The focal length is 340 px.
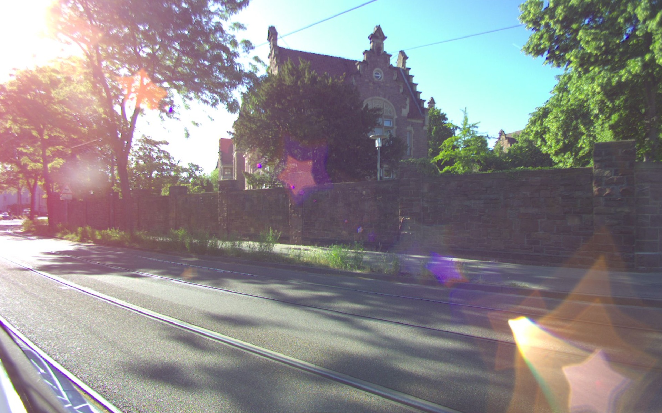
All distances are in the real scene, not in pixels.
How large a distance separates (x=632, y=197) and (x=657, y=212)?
1.76 ft

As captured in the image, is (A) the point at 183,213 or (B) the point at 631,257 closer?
(B) the point at 631,257

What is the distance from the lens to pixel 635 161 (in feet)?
23.8

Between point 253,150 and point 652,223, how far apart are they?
1741cm

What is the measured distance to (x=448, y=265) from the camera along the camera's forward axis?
8.46 meters

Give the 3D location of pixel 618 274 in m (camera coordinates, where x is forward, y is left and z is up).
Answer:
(7.01, -5.96, -1.38)

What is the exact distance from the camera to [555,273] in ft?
24.1

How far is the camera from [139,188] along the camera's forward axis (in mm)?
23949

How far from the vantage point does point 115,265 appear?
10.3 meters

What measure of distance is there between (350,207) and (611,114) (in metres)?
12.2

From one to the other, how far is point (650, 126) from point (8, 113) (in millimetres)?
33058

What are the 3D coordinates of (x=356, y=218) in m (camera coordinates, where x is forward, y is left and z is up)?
(11.76, -1.05, -0.44)

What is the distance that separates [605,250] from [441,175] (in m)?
4.30

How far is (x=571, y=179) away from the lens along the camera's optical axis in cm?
802

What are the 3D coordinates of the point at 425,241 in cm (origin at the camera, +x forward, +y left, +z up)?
(1021, -295, -104)

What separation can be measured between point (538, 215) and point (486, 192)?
4.33ft

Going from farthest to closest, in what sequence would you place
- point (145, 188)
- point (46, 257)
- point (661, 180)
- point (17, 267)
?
point (145, 188) → point (46, 257) → point (17, 267) → point (661, 180)

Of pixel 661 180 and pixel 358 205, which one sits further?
pixel 358 205

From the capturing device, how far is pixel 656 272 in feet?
23.1

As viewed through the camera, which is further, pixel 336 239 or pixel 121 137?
pixel 121 137

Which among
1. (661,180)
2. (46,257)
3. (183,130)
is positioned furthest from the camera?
(183,130)

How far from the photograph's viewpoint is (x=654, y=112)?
13957mm

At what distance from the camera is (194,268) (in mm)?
11602
